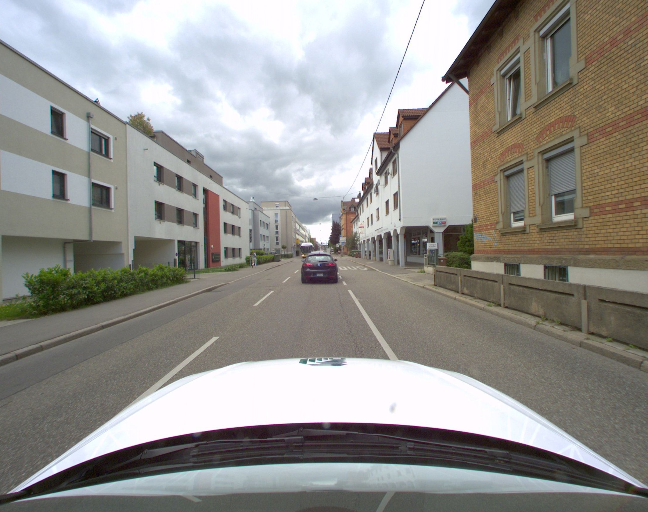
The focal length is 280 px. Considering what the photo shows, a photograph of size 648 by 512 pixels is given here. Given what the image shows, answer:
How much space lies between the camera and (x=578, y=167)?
6.71 meters

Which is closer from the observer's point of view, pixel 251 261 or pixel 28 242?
pixel 28 242

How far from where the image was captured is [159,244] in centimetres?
2285

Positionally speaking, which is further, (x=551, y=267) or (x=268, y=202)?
(x=268, y=202)

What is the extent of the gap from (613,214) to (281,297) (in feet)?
27.5

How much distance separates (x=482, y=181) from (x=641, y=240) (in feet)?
18.9

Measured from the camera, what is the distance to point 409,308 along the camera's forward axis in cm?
744

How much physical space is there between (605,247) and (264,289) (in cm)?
1025

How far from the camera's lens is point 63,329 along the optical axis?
5.80 metres

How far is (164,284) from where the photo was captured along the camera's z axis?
1294cm

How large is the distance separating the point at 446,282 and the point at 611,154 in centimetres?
537

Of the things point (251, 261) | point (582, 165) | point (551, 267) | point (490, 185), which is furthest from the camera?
point (251, 261)

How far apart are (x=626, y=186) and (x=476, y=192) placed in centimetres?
555

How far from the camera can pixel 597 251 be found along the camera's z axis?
6.38 meters

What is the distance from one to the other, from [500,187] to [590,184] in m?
3.24

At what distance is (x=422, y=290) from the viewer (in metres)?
10.7

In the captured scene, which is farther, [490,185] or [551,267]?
[490,185]

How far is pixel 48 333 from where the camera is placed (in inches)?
221

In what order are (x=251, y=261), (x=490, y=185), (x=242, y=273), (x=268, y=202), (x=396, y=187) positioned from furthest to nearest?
(x=268, y=202)
(x=251, y=261)
(x=396, y=187)
(x=242, y=273)
(x=490, y=185)

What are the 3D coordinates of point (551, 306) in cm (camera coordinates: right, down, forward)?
(433, 95, 555)

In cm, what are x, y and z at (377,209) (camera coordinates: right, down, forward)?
(598, -522, 3201)

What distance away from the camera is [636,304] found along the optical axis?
13.4 feet

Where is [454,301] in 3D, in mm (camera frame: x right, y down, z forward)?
(3779, 1294, 8392)
